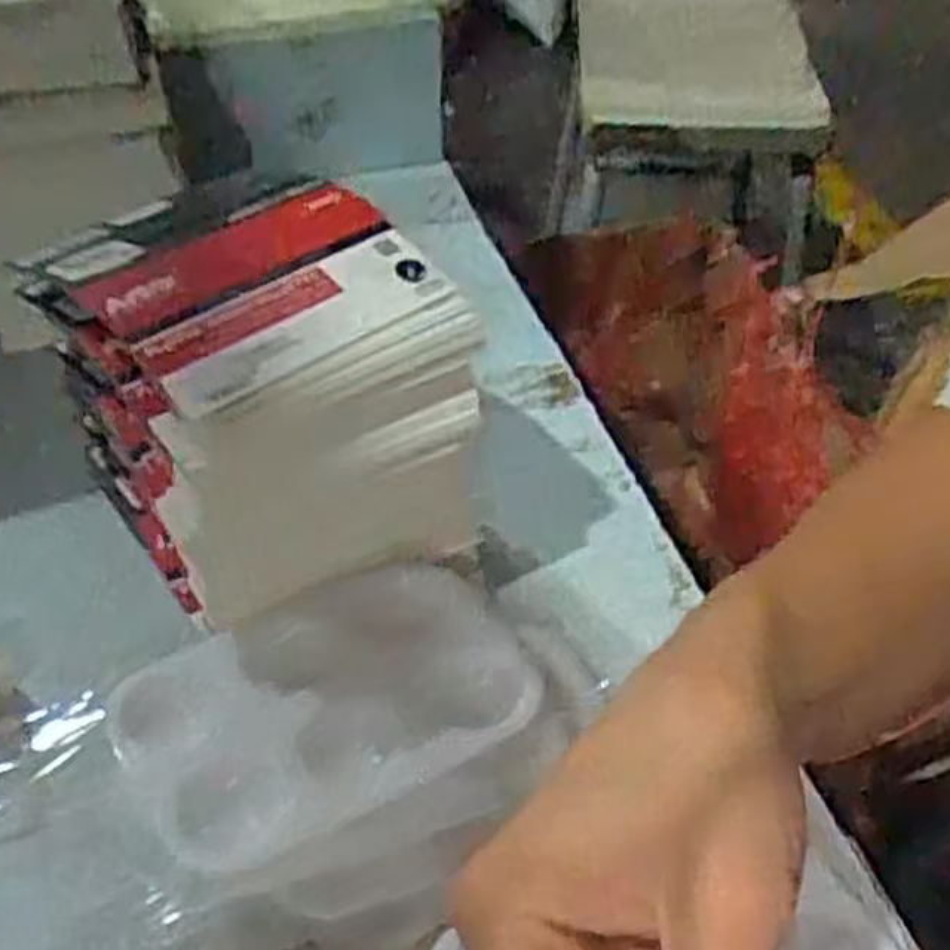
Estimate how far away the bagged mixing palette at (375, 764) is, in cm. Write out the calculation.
Edges: (166, 853), (578, 671)
True span ~ 14.0 cm
Span in pixels = sqrt((578 - 166)**2 + (853 - 671)**2) = 450 px
Focal length ~ 1160 px
Distance from the camera = focal length * true span / span in pixels = 1160 * 14.0 / 450 = 36.1 cm
